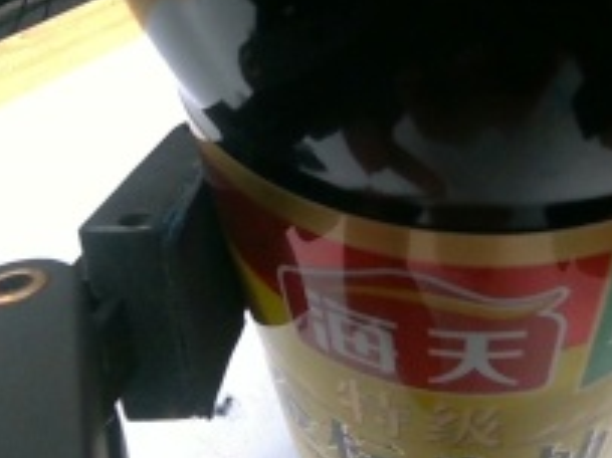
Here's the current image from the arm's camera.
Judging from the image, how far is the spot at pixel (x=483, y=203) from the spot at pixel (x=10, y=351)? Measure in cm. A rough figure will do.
5 centimeters

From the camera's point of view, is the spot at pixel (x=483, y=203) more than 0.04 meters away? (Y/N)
Y

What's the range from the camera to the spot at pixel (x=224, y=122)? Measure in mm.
68 millimeters

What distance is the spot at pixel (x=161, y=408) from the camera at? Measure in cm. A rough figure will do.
9 centimeters

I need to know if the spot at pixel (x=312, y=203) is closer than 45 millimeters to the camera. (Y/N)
N

